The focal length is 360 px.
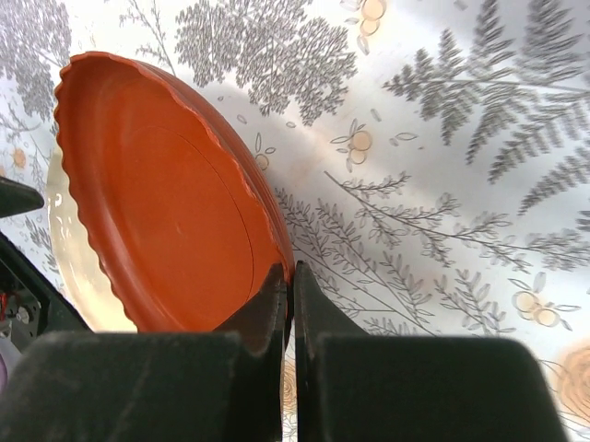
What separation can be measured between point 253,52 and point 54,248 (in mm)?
245

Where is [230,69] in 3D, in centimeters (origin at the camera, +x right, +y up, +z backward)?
(-3.8, 9.0, -20.8)

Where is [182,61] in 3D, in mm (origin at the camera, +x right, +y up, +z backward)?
(-70, 102, -223)

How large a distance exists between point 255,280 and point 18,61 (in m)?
0.310

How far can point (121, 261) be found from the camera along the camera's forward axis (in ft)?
0.772

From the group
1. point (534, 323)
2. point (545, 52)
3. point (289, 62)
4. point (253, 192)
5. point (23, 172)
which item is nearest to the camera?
point (253, 192)

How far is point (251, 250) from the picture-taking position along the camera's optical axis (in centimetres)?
15.6

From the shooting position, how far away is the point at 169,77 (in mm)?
139

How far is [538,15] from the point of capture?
0.138m

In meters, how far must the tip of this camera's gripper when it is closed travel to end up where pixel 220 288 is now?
0.051

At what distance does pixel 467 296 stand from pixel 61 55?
0.330m

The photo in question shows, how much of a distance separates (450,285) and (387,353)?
0.157m

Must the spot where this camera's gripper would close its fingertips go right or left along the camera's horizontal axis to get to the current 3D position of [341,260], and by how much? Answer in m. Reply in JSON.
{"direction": "right", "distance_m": 0.027}

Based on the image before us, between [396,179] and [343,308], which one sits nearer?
[396,179]

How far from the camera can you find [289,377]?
0.293 feet

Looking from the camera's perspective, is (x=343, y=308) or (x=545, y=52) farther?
(x=343, y=308)

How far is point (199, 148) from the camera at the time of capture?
15.5 cm

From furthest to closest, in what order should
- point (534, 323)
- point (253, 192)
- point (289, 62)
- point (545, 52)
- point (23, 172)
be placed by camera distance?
point (23, 172), point (289, 62), point (534, 323), point (545, 52), point (253, 192)

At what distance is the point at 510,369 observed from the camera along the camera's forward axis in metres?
0.033

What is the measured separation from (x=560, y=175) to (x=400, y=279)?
8.3cm

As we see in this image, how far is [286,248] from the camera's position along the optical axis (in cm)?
12.6

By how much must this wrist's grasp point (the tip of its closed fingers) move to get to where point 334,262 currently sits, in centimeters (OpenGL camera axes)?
(2.3, -0.2, -5.3)

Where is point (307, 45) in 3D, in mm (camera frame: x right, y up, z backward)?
(6, 91, -183)

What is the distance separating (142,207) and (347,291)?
4.92 inches

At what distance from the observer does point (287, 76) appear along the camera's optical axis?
0.192 metres

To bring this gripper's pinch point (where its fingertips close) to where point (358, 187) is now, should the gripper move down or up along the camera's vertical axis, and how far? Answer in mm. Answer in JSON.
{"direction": "up", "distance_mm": 39}

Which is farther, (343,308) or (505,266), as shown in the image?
(343,308)
